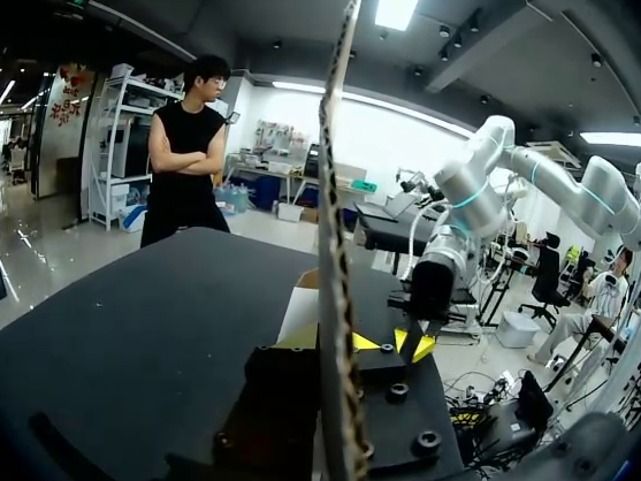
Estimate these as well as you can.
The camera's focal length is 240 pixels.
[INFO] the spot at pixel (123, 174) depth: 203.1 cm
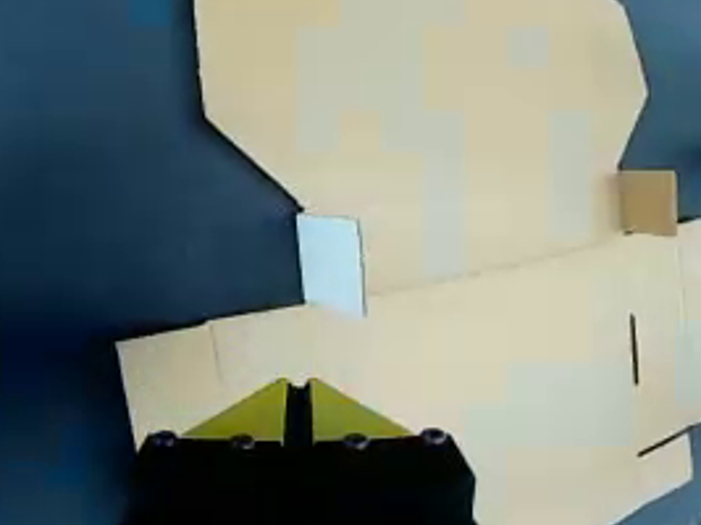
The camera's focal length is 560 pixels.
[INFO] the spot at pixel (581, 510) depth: 28.7 cm
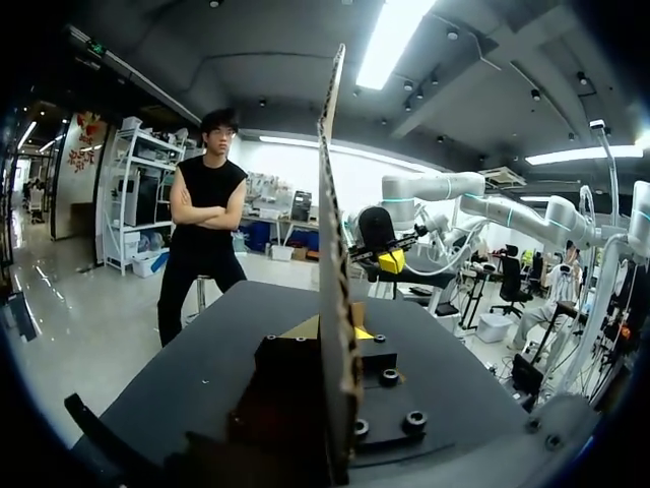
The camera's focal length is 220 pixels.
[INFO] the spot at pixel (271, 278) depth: 301.7 cm
